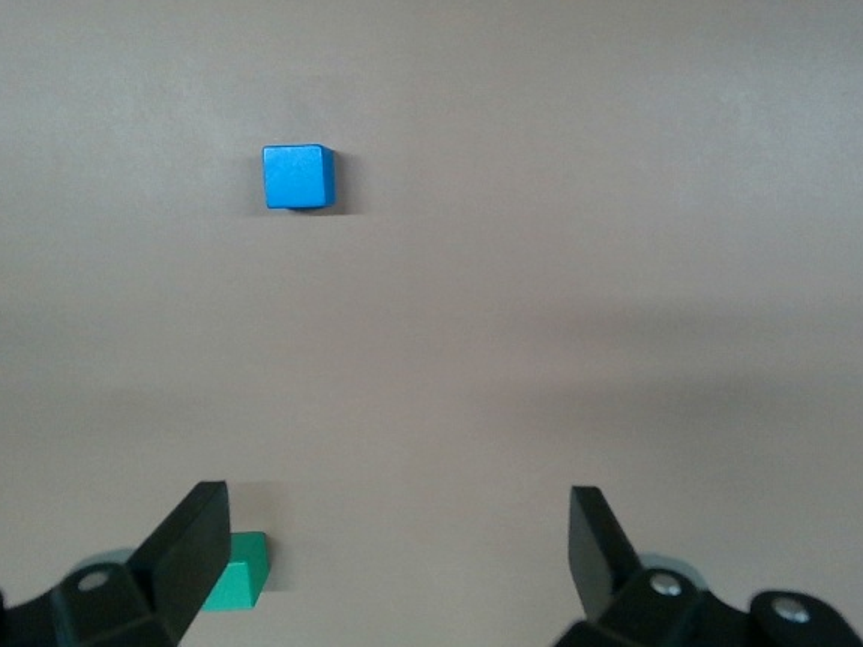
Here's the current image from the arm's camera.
**Question:** Across and up/down, how far is the green cube from where the TCP is pointing?
**Answer:** Left by 16.9 cm, then down by 24.5 cm

**Question:** The gripper tips — how far from the blue block @ x=297, y=170?
**Answer:** Approx. 34.7 cm

